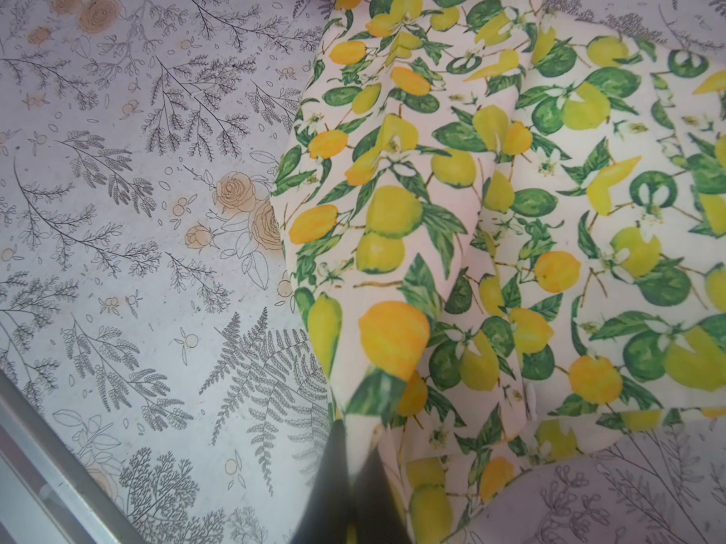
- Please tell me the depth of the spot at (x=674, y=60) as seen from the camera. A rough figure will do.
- 0.16 meters, roughly.
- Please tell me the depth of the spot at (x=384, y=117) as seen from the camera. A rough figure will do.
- 0.14 meters, roughly.
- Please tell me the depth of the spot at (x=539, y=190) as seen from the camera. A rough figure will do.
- 0.17 meters, roughly.
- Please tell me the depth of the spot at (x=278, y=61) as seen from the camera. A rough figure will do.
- 0.24 meters, roughly.
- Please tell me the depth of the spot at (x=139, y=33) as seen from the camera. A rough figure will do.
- 0.25 meters, roughly.
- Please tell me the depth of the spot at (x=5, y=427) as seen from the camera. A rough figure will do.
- 0.18 meters, roughly.
